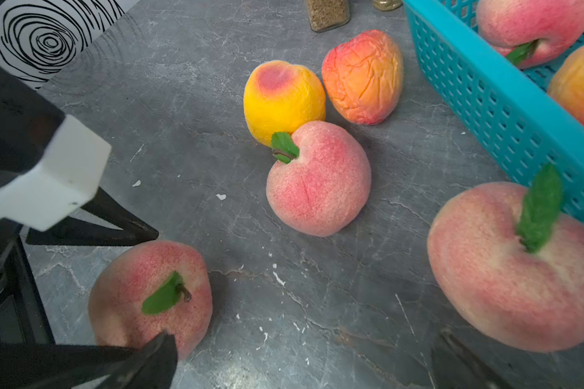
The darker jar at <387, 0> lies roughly 0.33 meters from the fingertips.
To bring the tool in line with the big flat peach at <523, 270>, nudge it right.
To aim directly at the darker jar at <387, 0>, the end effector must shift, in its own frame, up.
